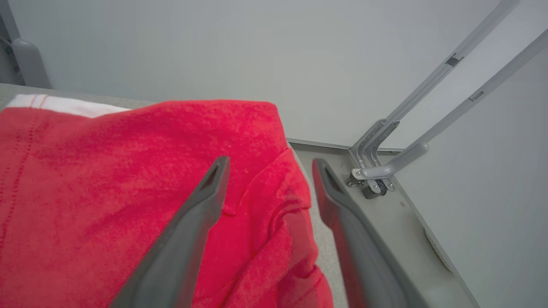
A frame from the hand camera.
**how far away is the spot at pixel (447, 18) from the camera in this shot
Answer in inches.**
Approximately 19.1 inches

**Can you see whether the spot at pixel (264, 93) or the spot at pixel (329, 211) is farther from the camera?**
The spot at pixel (264, 93)

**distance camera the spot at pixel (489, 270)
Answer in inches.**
Approximately 19.7 inches

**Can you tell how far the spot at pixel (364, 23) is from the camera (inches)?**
Approximately 18.1 inches

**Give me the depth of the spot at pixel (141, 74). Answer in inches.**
Approximately 17.7 inches

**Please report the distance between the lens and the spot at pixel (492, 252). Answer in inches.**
Approximately 19.8 inches

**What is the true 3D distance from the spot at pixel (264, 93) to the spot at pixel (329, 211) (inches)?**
Approximately 19.9 inches

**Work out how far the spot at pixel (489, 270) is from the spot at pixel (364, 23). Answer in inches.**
Approximately 27.2 inches

